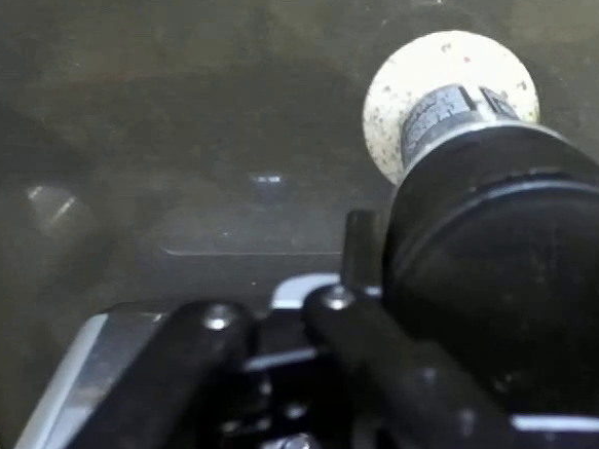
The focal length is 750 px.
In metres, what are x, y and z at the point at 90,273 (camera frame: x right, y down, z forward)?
(-0.091, 0.021, 0.348)

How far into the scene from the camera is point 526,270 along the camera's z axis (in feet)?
0.41

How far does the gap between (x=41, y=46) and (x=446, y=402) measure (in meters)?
0.27

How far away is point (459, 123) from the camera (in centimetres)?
18.1

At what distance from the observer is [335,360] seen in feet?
0.36

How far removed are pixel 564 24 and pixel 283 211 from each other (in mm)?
140

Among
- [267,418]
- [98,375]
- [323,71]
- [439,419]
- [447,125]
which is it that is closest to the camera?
[439,419]

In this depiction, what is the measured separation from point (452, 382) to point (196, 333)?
39 millimetres

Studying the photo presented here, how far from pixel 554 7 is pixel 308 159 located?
0.385 feet

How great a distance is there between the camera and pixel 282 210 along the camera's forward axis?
1.076 feet

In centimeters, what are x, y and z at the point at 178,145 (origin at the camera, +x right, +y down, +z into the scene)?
(-5.0, -3.3, 32.2)

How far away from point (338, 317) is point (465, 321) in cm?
2.5

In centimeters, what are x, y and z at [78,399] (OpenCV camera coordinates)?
(-7.4, 5.9, 26.9)

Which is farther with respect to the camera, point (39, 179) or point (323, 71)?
point (39, 179)

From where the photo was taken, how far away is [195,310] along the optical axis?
0.12m

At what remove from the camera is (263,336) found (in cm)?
12.1

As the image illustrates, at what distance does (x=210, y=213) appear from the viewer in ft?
1.09

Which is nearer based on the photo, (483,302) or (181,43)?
(483,302)

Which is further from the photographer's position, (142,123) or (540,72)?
(142,123)

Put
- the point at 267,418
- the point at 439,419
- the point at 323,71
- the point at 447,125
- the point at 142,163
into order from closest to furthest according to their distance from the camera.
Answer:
the point at 439,419
the point at 267,418
the point at 447,125
the point at 323,71
the point at 142,163

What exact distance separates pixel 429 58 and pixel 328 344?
161mm

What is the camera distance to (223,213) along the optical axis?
0.33 m

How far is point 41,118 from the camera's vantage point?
32.3cm
